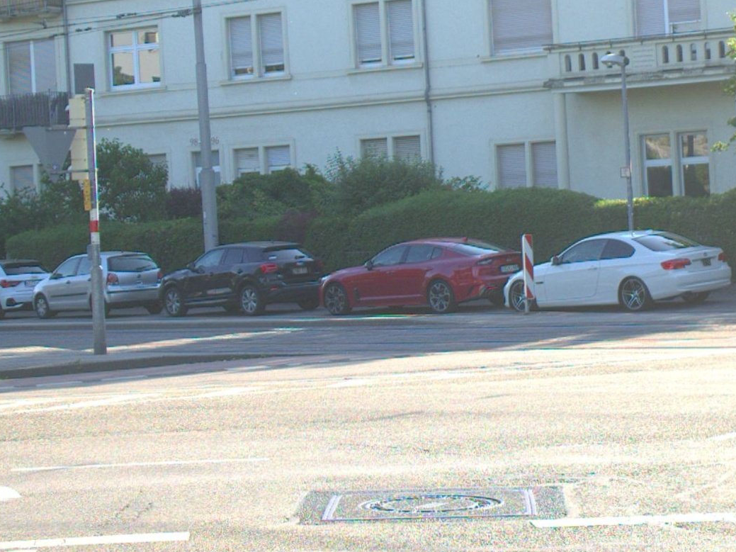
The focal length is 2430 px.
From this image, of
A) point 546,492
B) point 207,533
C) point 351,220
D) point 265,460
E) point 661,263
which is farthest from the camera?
point 351,220

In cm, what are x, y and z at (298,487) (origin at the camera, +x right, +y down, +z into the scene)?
(-37, 112, 1297)

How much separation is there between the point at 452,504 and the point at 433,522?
0.52 m

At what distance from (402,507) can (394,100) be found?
192ft

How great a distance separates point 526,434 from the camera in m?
15.5

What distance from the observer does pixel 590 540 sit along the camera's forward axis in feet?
35.2

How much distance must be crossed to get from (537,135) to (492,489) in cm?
5562

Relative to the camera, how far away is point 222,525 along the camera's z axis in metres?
11.5

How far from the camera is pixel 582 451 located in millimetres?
14276

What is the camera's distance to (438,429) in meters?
16.1

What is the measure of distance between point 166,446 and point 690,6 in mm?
51759

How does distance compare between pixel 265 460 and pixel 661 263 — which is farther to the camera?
pixel 661 263

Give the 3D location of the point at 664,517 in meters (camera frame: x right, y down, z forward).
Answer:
(1.38, 1.12, 11.34)

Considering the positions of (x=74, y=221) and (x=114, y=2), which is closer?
(x=74, y=221)

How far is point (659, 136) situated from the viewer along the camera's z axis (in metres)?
66.2

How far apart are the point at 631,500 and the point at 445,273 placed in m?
34.7

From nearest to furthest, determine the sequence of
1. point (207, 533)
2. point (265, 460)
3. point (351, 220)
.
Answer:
point (207, 533)
point (265, 460)
point (351, 220)

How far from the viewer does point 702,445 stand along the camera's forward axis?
47.1 feet

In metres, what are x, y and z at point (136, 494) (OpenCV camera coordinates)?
(-1.22, 1.14, 12.83)

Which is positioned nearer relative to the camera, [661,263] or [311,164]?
[661,263]

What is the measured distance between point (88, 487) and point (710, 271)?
2953 centimetres

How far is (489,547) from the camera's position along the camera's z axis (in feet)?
34.6

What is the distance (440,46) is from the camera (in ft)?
228
